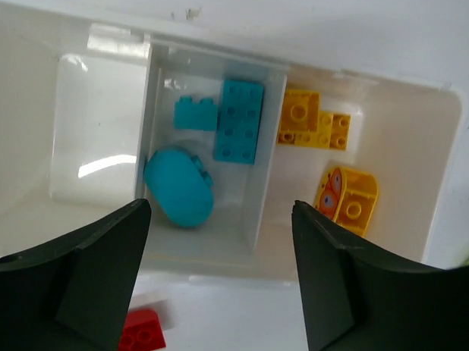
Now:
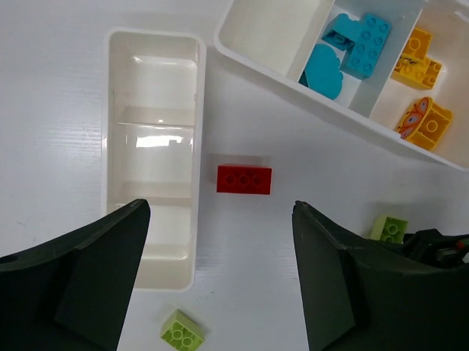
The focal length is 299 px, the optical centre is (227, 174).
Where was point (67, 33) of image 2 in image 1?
out of view
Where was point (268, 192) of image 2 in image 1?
[163, 345]
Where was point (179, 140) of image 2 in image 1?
hidden
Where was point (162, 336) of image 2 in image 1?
out of view
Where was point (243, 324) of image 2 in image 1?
out of view
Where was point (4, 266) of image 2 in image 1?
on the gripper
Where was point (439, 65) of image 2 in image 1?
[346, 118]
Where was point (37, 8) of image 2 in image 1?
out of view
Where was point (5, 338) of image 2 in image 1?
on the gripper
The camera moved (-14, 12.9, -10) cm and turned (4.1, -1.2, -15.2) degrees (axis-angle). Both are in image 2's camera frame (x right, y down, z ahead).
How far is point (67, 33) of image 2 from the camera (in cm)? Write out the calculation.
Same point in image 1: out of view, so can't triangulate
Depth by eye ≈ 33.2 cm
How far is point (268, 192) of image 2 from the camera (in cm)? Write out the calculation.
Same point in image 1: (163, 345)
Lens distortion: small
Corrected for the turn = (163, 345) rotated by (-4.1, 1.2, 15.2) degrees = (120, 350)
Disparity in y = 350 − 192 = 158 px
Pixels from centre = 350 − 174 = 176 px
Depth = (focal length × move down − pixels from centre × move ahead) / disparity = (299 × 12.9 − 176 × (-10)) / 158 = (3857.1 − (-1760)) / 158 = 5617.1 / 158 = 35.6 cm
